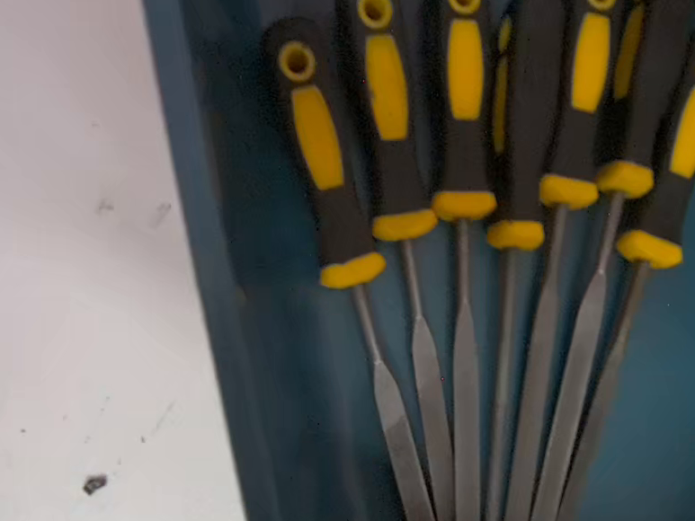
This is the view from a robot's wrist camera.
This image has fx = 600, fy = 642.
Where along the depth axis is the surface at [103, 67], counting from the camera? 0.172 m
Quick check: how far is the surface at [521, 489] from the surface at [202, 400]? 0.092 m
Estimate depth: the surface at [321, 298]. 0.164 m
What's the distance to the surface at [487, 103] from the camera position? 0.165 m
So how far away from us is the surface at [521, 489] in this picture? 0.161 m
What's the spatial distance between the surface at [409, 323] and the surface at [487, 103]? 0.059 m
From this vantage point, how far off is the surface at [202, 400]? 0.164 m
